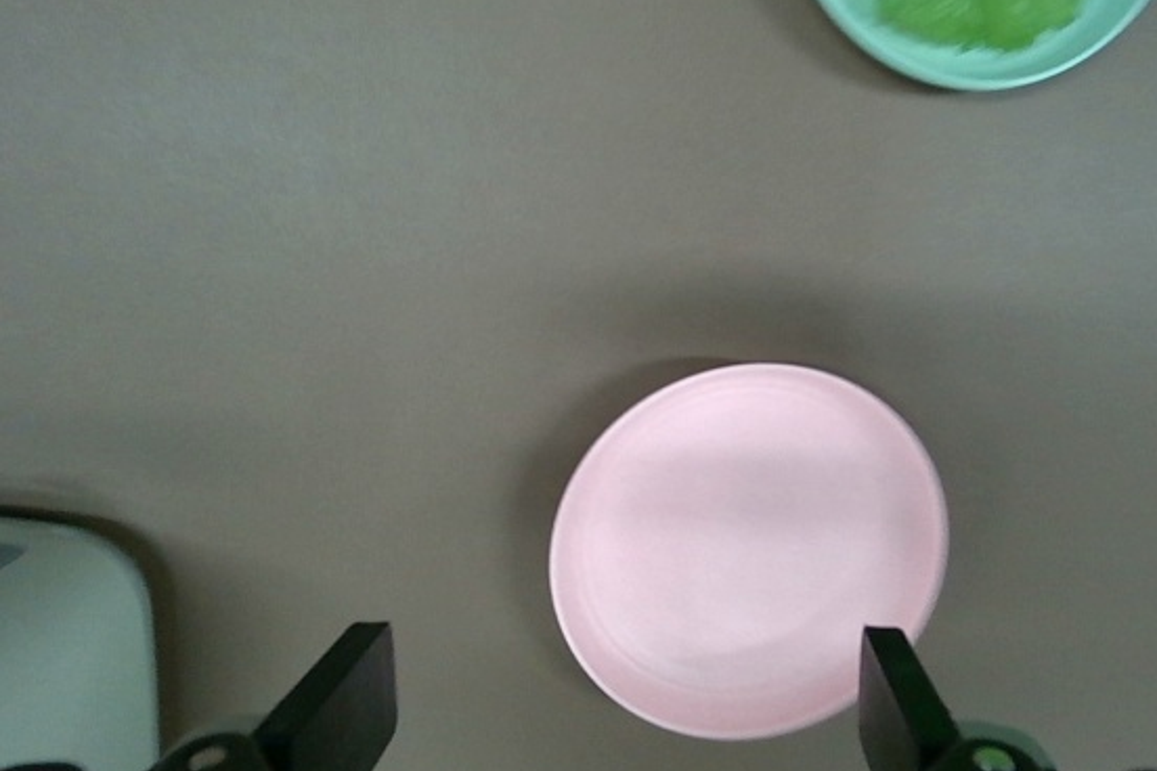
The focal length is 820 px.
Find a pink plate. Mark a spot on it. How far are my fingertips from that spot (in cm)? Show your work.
Where the fingertips would meet: at (626, 676), depth ≈ 16.4 cm
Pink plate: at (751, 518), depth ≈ 42.0 cm
Forward = object depth − fingertip depth = 42.0 − 16.4 = 25.6 cm
Right of the fingertips ≈ 4.9 cm
Down from the fingertips ≈ 1.5 cm
Distance = √(forward² + right² + down²) = √(25.6² + 4.9² + 1.5²) = 26.1 cm
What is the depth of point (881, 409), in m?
0.41
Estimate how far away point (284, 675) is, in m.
0.40
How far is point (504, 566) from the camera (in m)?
0.41
